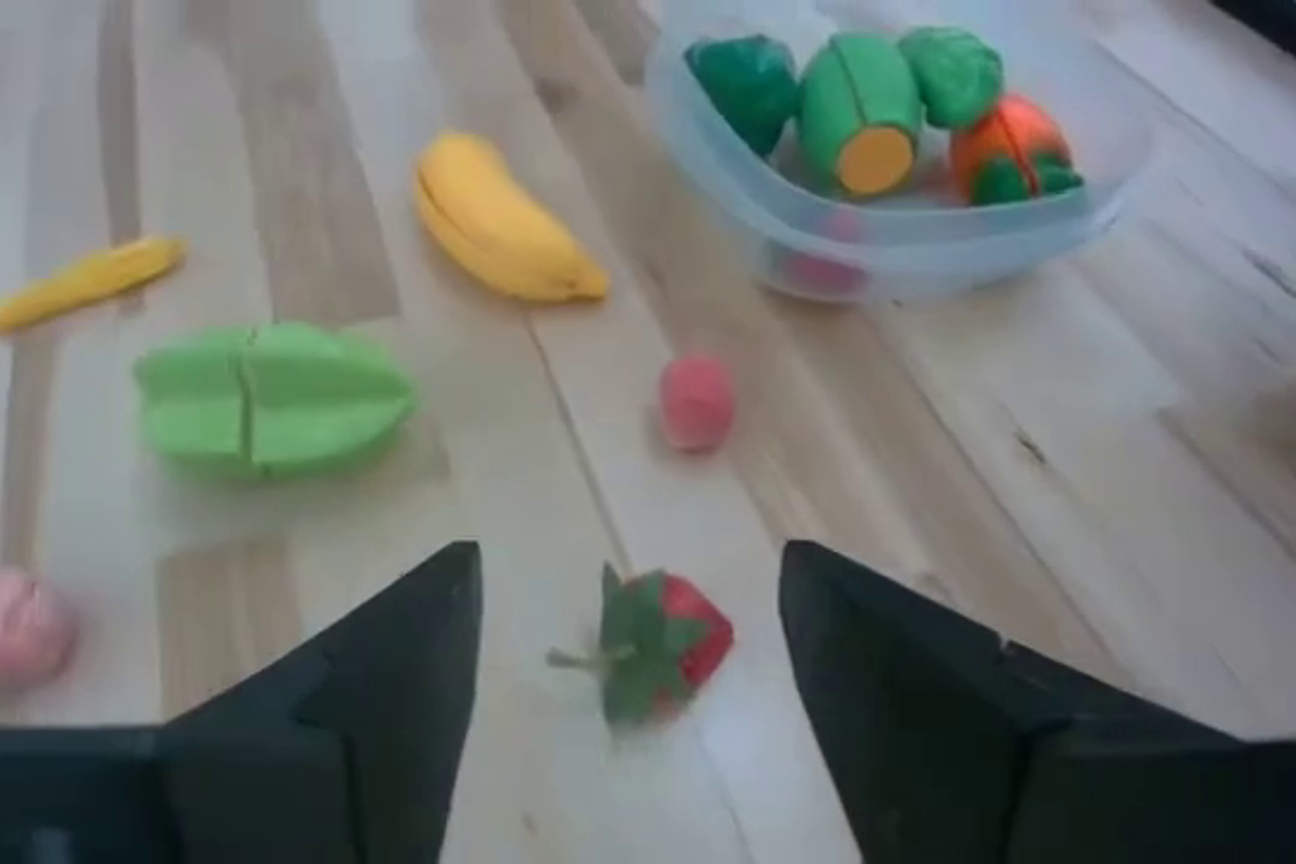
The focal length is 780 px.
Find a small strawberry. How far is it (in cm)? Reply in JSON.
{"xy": [666, 634], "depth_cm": 19.1}
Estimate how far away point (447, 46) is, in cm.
38.6
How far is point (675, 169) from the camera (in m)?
0.340
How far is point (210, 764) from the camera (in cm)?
4.0
